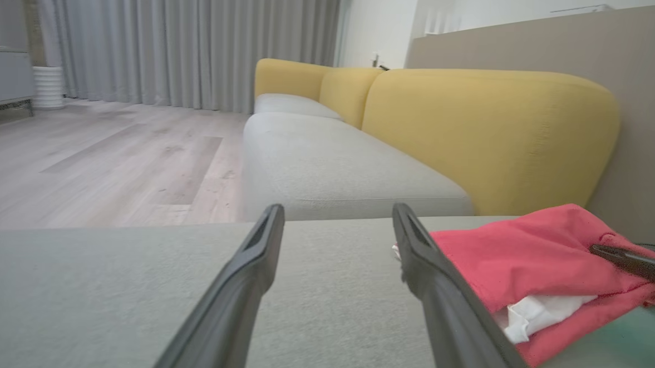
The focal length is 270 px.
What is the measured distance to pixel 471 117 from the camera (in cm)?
80.6

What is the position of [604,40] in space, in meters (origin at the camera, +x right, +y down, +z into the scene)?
(0.792, -0.412, 0.717)

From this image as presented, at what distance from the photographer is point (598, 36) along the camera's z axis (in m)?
0.732

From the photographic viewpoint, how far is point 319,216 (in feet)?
1.843

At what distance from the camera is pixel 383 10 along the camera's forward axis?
2.113 metres

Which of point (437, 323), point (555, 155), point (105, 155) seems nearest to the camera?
point (437, 323)

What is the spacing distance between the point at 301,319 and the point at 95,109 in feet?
10.928

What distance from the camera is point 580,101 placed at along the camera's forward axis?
0.596 m

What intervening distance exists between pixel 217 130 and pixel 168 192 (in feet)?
4.273

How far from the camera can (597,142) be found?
0.638 metres

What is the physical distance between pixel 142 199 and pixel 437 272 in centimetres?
132.4

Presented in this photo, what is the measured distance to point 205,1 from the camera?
2.952 metres

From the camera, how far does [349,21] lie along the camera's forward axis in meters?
2.950

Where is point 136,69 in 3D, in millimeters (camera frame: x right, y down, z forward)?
(-2110, -1263, 3012)

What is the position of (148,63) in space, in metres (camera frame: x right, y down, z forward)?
(-1.974, -1.334, 3.024)

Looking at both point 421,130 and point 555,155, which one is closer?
point 555,155

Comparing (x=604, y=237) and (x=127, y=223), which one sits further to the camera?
(x=127, y=223)

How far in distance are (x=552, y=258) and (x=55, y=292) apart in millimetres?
448

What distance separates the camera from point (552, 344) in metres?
0.201

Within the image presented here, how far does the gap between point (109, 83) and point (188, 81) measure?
815mm

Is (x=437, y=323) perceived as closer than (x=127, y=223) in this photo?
Yes

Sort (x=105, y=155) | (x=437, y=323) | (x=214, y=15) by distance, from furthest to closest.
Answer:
(x=214, y=15)
(x=105, y=155)
(x=437, y=323)

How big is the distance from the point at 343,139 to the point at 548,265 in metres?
0.820
